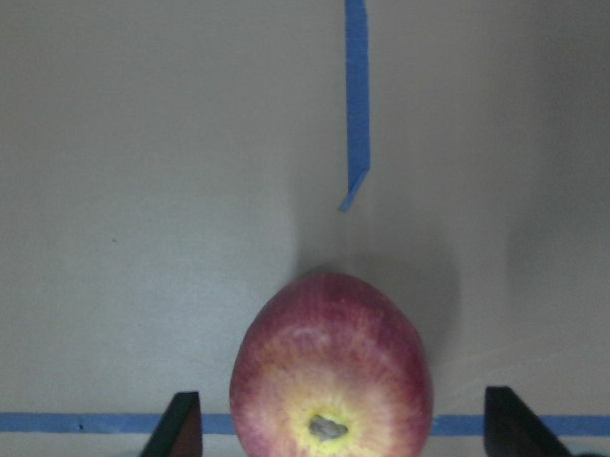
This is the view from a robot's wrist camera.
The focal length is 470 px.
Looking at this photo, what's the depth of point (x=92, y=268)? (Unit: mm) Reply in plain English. In this image, the depth of point (x=92, y=268) is roughly 218 millimeters.
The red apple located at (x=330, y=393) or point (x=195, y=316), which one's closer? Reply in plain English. Looking at point (x=195, y=316) and the red apple located at (x=330, y=393), the camera sits closer to the red apple located at (x=330, y=393).
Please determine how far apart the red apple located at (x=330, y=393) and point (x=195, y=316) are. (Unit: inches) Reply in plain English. The 3D distance between the red apple located at (x=330, y=393) and point (x=195, y=316) comes to 3 inches.
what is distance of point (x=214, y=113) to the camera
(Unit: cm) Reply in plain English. Seen from the camera, point (x=214, y=113) lies at a depth of 21 centimeters.
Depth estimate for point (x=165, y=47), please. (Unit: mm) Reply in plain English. Relative to the camera, point (x=165, y=47) sits at a depth of 208 millimeters.
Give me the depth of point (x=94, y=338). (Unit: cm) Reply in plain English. The camera is separated from point (x=94, y=338) by 22 centimeters.
